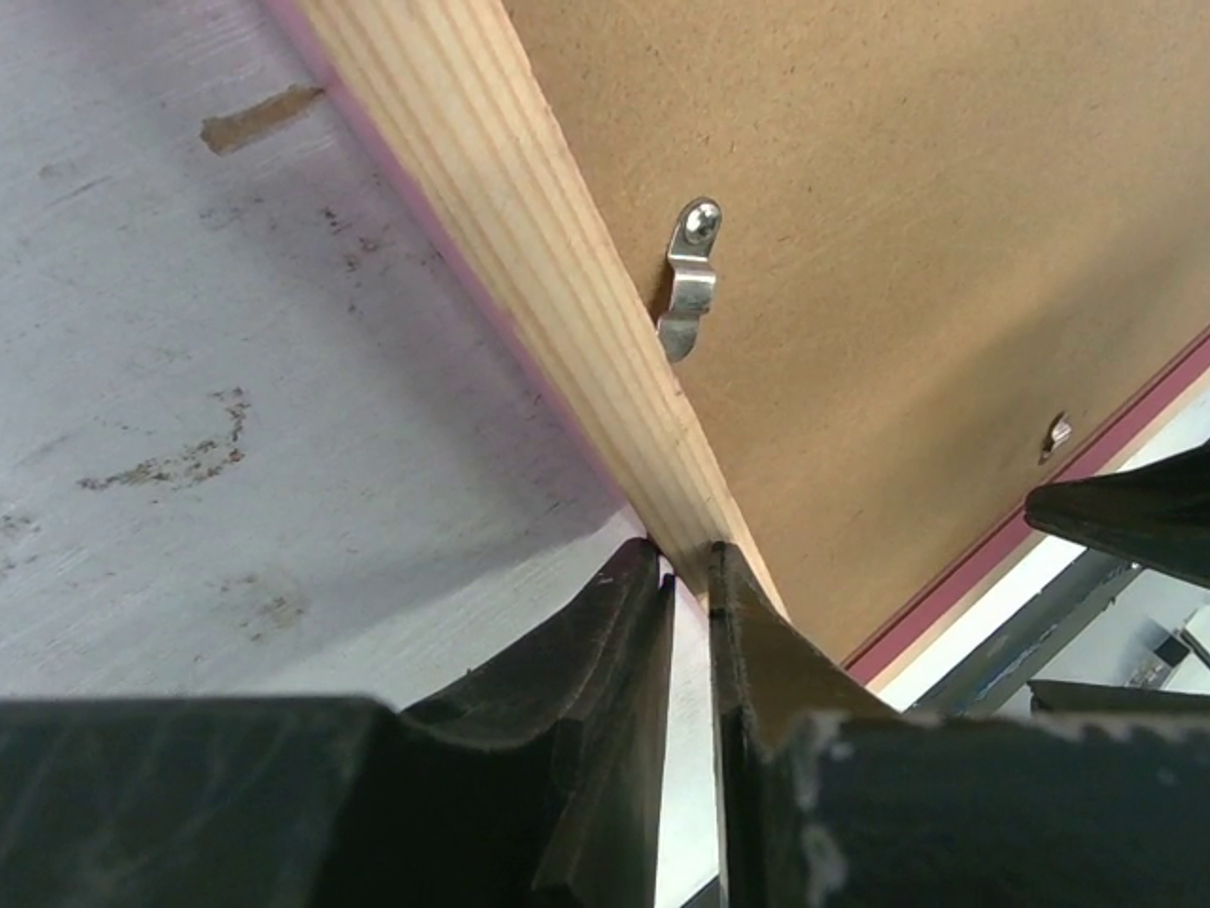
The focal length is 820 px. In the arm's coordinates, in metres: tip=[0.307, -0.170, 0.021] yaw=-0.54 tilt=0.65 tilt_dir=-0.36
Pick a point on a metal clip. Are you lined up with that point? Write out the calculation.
Metal clip: pixel (691, 244)
Where the gripper would land if lowered straight down: (638, 507)
Error right in the image ≈ 0.007 m
Error up in the image ≈ 0.058 m
Image right, in the arm's axes = (cos(yaw), sin(yaw)) = (cos(-0.54), sin(-0.54)) = (0.858, -0.514)
Image up, in the arm's axes = (-sin(yaw), cos(yaw)) = (0.514, 0.858)
Move = error right · image right + error up · image up = 0.007 · (0.858, -0.514) + 0.058 · (0.514, 0.858) = (0.036, 0.046) m
Goal = tip + move = (0.307, -0.170) + (0.036, 0.046) = (0.343, -0.124) m
Distance to move = √(0.036² + 0.046²) = 0.058 m
Lined up (within 0.02 m)? 0.058 ≥ 0.02, so no
